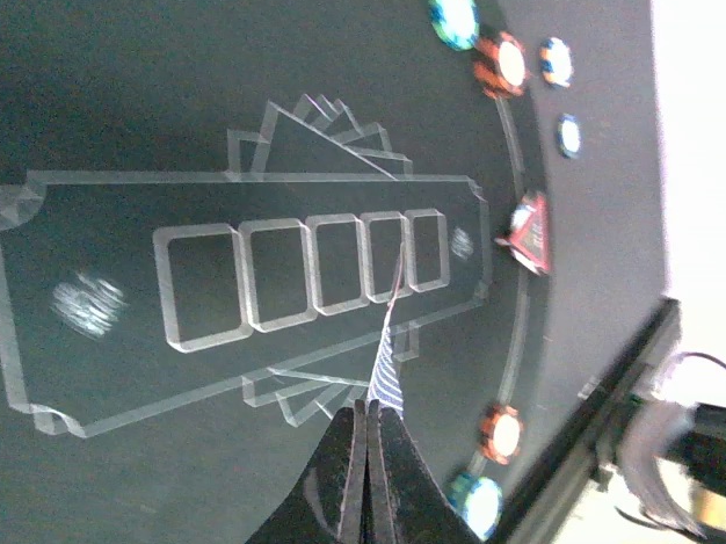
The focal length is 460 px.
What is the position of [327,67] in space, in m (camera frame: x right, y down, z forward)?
(-0.017, -0.100, 0.223)

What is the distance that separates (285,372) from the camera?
21.0 centimetres

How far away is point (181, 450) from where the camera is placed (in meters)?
0.177

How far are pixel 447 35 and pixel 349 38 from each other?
0.268 ft

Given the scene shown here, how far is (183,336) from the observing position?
177mm

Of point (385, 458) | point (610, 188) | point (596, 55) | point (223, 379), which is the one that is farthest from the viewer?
point (610, 188)

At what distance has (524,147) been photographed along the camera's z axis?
1.186ft

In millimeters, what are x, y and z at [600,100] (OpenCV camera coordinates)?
(249, -180, 474)

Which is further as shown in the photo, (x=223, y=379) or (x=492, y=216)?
(x=492, y=216)

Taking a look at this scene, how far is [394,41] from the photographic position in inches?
10.03

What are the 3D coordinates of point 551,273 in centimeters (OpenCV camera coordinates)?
(16.8, 0.1, 40.3)

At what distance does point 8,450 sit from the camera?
0.140 metres

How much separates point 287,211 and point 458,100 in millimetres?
158

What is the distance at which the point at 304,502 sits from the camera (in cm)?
5.9

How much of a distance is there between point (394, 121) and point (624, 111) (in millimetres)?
411

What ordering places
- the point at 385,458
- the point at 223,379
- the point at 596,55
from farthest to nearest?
the point at 596,55
the point at 223,379
the point at 385,458

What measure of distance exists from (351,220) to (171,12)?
11.8 cm

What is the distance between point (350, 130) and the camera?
0.234 metres

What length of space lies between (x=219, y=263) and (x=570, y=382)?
1.244 ft

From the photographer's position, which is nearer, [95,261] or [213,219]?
[95,261]

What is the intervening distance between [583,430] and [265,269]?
1.373 feet

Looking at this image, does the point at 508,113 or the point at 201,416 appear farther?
the point at 508,113

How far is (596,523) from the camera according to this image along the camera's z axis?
19.55 inches
